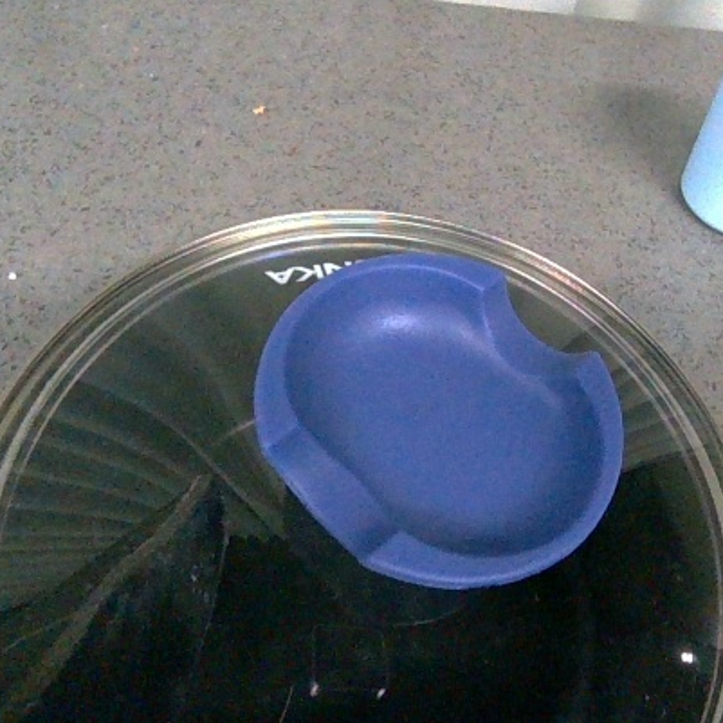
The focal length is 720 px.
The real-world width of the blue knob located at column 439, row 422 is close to 6.1 centimeters.
